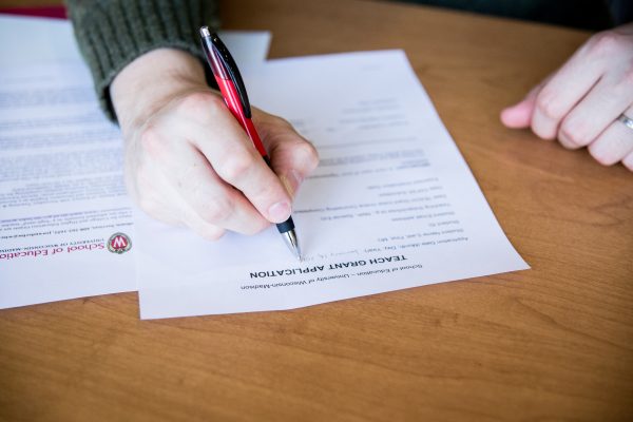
- Give the true size of the pen at (241, 111) along its longest axis.
- approximately 12.9 cm
- Depth estimate for the pen clip, please.
- approximately 37.3 cm
- Looking at this picture, how long is the pen clip?
- approximately 5.2 cm
- Find the depth of the document at (341, 206).
- approximately 42.8 cm
- How wide is the document at (341, 206), so I know how far to open the claw?
- approximately 20.2 cm
- how far is it the pen clip at (226, 66) to the pen at (241, 111)
- approximately 2.4 cm
